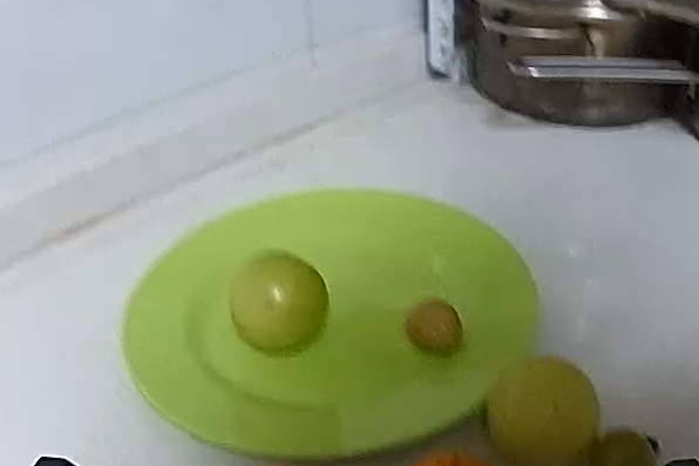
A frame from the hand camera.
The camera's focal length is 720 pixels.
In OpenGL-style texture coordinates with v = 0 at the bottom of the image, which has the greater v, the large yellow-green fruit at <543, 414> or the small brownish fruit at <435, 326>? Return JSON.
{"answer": "the small brownish fruit"}

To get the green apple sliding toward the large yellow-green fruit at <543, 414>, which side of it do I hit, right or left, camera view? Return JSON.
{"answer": "left"}

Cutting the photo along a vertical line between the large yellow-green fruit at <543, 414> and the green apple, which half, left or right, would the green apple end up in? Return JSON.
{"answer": "left"}

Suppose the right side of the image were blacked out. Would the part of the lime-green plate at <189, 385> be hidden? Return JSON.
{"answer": "no"}

